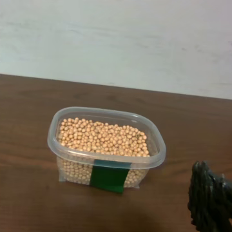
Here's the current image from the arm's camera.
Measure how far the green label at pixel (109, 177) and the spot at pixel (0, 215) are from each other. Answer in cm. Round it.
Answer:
Best guess: 14 cm.
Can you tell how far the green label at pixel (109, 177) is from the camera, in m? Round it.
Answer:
About 0.28 m.
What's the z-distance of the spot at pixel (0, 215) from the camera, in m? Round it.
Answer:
I'd say 0.23 m.
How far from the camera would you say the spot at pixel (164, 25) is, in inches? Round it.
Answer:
Its depth is about 22 in.
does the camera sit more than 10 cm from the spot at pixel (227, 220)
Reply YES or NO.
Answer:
NO
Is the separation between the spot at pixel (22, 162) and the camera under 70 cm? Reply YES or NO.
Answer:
YES
